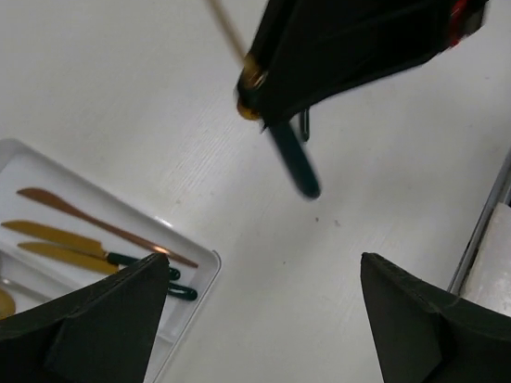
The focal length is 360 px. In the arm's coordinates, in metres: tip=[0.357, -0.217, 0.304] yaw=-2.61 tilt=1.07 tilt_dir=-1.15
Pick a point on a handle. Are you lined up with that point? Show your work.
Handle: at (113, 258)
Where the gripper would land, going straight down: (222, 275)
Gap right in the image: about -0.122 m
Gap up in the image: about 0.018 m
Image right, in the arm's axes = (cos(yaw), sin(yaw)) = (cos(-2.61), sin(-2.61)) = (-0.862, -0.507)
Image up, in the arm's axes = (-sin(yaw), cos(yaw)) = (0.507, -0.862)
Move = gap right * image right + gap up * image up = -0.122 * (-0.862, -0.507) + 0.018 * (0.507, -0.862) = (0.114, 0.046) m
Target = tip + move = (0.357, -0.217) + (0.114, 0.046) = (0.471, -0.171) m
Length of the move = sqrt(0.114^2 + 0.046^2) = 0.123 m
Lined up (within 0.02 m)? 0.123 >= 0.02, so no
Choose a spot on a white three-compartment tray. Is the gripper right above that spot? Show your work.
White three-compartment tray: at (12, 167)
Where the gripper would land, going straight down: (222, 275)
Gap right in the image: about -0.234 m
Gap up in the image: about 0.118 m
Image right, in the arm's axes = (cos(yaw), sin(yaw)) = (cos(-2.61), sin(-2.61)) = (-0.862, -0.507)
Image up, in the arm's axes = (-sin(yaw), cos(yaw)) = (0.507, -0.862)
Move = gap right * image right + gap up * image up = -0.234 * (-0.862, -0.507) + 0.118 * (0.507, -0.862) = (0.262, 0.017) m
Target = tip + move = (0.357, -0.217) + (0.262, 0.017) = (0.619, -0.200) m
Length of the move = sqrt(0.262^2 + 0.017^2) = 0.263 m
Lined up (within 0.02 m)? 0.263 >= 0.02, so no
